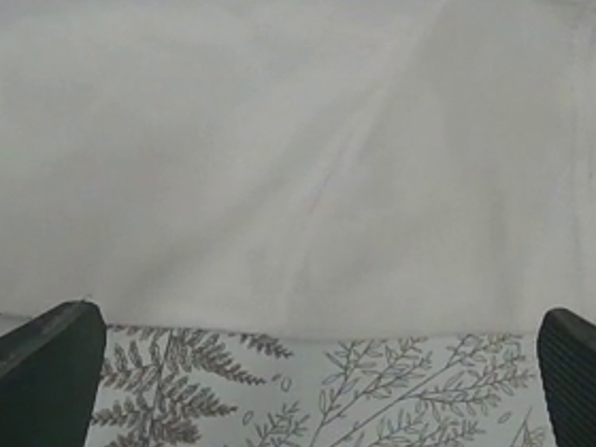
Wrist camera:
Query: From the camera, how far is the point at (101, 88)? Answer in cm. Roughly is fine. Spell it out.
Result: Twenty-four centimetres.
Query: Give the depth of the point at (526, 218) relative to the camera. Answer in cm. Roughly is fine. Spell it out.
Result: Twenty-nine centimetres.
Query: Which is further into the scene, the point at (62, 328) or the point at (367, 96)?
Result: The point at (367, 96).
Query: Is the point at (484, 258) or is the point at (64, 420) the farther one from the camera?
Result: The point at (484, 258).
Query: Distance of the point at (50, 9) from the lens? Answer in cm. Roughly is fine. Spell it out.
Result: Twenty-three centimetres.
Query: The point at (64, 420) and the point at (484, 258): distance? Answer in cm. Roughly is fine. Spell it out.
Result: Nineteen centimetres.
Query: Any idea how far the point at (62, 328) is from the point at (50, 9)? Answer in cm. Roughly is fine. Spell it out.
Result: Thirteen centimetres.
